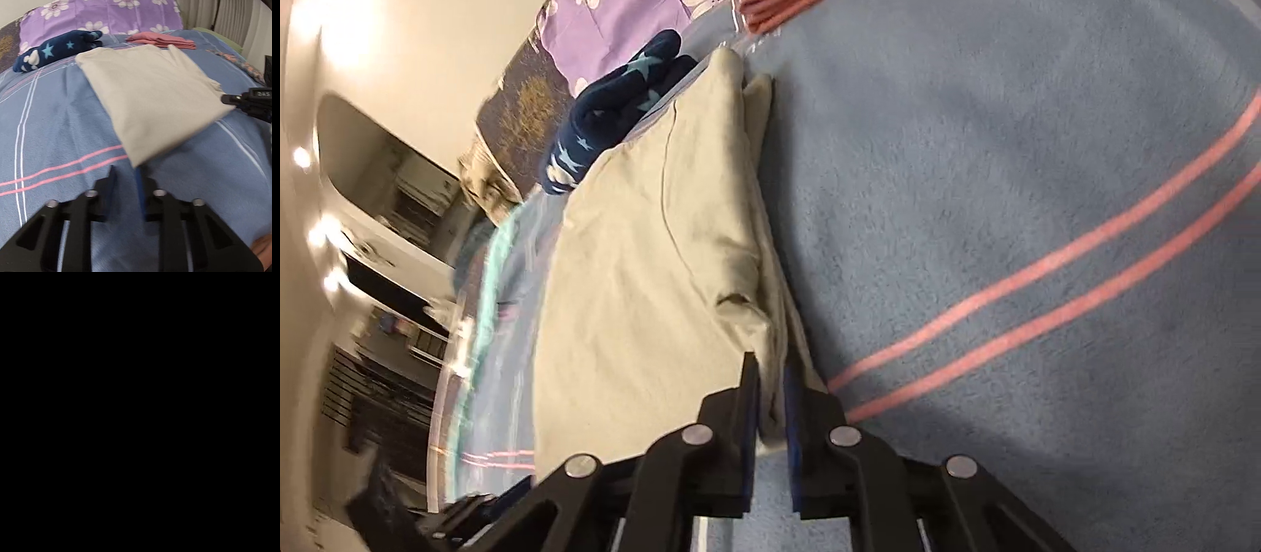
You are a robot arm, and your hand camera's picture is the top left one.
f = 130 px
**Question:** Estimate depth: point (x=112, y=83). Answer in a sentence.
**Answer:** From the lens, point (x=112, y=83) is about 178 mm away.

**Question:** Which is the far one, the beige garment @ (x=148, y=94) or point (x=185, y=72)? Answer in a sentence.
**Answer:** Of the beige garment @ (x=148, y=94) and point (x=185, y=72), the one with the larger depth is point (x=185, y=72).

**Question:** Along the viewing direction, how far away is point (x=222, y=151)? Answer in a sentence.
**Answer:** From where the picture was taken, point (x=222, y=151) is about 141 mm away.

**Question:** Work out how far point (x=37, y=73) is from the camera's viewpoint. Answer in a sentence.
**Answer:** Point (x=37, y=73) lies at roughly 263 mm from the camera.

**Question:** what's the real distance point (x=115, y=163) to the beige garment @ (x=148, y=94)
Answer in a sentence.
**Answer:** The Euclidean distance from point (x=115, y=163) to the beige garment @ (x=148, y=94) measures 103 mm.

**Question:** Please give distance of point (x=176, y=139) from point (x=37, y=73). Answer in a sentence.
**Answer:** The vector from point (x=176, y=139) to point (x=37, y=73) has a length of 401 mm.

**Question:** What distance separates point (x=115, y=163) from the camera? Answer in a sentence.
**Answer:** The camera sees point (x=115, y=163) at a depth of 125 mm.

